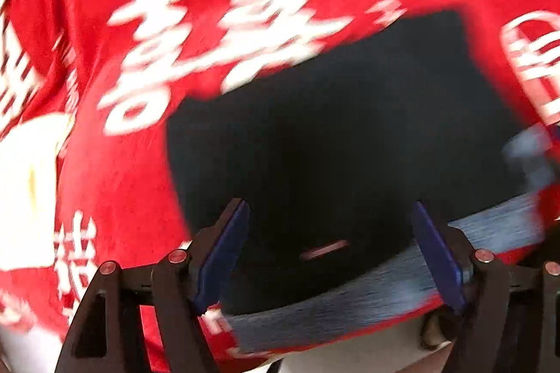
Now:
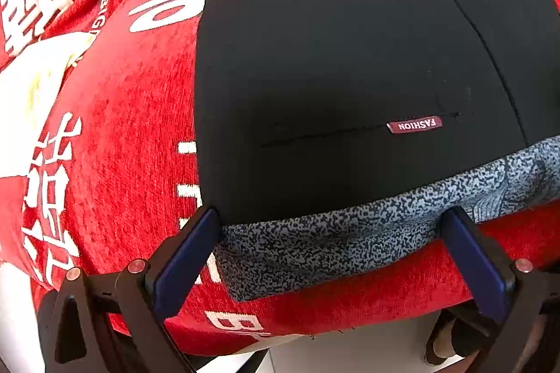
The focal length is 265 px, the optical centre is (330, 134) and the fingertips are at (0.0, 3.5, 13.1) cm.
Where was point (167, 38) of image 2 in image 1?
[142, 146]
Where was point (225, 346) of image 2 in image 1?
[243, 366]
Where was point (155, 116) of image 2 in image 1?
[155, 222]
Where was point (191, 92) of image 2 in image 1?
[177, 203]
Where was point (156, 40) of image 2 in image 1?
[133, 147]
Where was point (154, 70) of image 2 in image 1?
[140, 180]
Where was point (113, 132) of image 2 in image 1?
[125, 234]
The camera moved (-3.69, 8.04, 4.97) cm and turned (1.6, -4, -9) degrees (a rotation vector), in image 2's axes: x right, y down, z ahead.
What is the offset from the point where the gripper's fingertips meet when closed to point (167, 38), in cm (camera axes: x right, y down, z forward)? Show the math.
Same point in image 1: (142, 146)
Lens distortion: too large to triangulate
Depth ~ 21.1 cm
Right of the camera ~ -15.9 cm
Down from the camera ~ -9.4 cm
Offset = (right, down, depth) - fingertips = (-15.9, -9.4, 21.1) - (0.0, 3.5, 13.1) = (-15.9, -12.9, 8.0) cm
Would the fingertips close on that exact spot? no
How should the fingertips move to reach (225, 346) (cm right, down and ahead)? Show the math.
Same point in image 1: (243, 366)
Lens distortion: too large to triangulate
Depth ~ 17.8 cm
Right of the camera ~ -10.1 cm
Down from the camera ~ 20.5 cm
Offset = (right, down, depth) - fingertips = (-10.1, 20.5, 17.8) - (0.0, 3.5, 13.1) = (-10.1, 17.0, 4.7) cm
Would the fingertips close on that exact spot? no
